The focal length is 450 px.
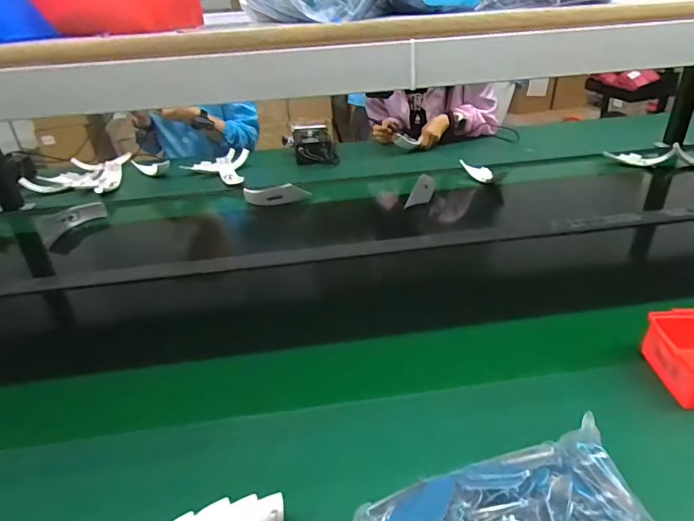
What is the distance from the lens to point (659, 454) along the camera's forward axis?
0.60 m

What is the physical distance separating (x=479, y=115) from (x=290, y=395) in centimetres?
118.8

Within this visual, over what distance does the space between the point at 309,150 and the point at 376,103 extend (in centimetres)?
37.7

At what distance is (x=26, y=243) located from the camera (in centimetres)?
125.2

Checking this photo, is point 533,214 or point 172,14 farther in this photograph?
point 533,214

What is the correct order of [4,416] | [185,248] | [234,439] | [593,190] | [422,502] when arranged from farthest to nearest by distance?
[185,248] → [593,190] → [4,416] → [234,439] → [422,502]

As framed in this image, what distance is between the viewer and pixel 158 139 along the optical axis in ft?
5.23

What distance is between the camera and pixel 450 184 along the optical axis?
1581mm

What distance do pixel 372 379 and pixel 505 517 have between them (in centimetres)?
35.4

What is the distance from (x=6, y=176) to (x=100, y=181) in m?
0.24

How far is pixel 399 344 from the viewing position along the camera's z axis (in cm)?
71.5

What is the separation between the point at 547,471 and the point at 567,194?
1328 millimetres

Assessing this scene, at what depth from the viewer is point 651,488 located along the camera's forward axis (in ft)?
1.93

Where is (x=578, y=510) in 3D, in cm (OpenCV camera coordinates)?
(18.8, 20.3, 36.7)

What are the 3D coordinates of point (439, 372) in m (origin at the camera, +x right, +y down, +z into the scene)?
(0.145, 0.175, 0.711)

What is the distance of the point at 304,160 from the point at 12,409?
37.62 inches

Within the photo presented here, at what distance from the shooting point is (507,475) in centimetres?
40.6

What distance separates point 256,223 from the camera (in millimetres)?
1677

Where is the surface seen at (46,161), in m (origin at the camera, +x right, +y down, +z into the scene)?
(-1.501, -0.495, 2.291)

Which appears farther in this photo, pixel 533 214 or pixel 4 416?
pixel 533 214

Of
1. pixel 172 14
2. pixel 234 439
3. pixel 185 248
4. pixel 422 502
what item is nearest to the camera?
pixel 422 502

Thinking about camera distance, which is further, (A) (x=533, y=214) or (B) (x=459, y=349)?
(A) (x=533, y=214)

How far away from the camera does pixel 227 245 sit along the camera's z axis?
1.76 m
